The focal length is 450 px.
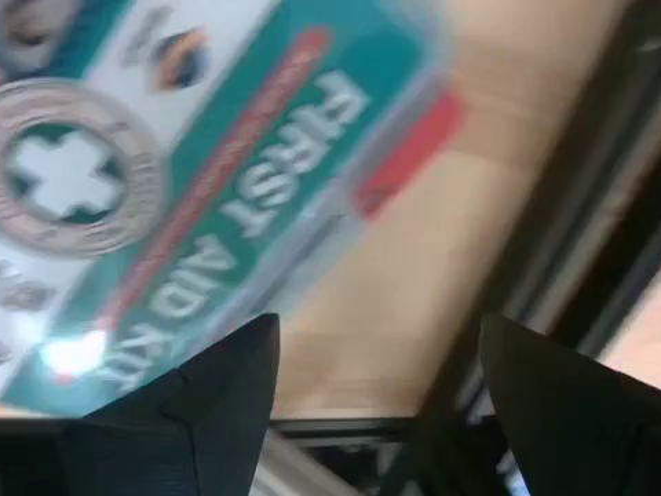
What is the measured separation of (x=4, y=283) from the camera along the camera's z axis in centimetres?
14.8

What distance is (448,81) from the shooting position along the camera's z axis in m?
0.152

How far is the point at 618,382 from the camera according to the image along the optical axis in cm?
6.7

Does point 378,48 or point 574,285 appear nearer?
point 378,48

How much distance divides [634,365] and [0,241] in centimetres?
32.1

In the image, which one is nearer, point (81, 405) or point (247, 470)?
point (247, 470)

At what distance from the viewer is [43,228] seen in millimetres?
142

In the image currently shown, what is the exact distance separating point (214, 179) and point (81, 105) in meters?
0.043

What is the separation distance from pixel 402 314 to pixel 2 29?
17.0 cm

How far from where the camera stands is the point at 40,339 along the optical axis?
16.3 cm

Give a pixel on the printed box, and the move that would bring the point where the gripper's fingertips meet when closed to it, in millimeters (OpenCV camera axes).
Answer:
[350,207], offset (-5, -34, 59)

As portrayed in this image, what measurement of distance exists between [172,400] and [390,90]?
121mm

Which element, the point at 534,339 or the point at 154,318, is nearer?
the point at 534,339

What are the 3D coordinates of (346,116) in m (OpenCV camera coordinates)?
(0.005, -0.044, 0.149)

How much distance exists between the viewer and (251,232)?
6.39 inches

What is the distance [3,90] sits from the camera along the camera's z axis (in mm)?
121

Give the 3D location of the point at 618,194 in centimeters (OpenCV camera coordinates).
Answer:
(12.0, -2.2, 18.1)

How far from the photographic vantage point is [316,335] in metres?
0.196
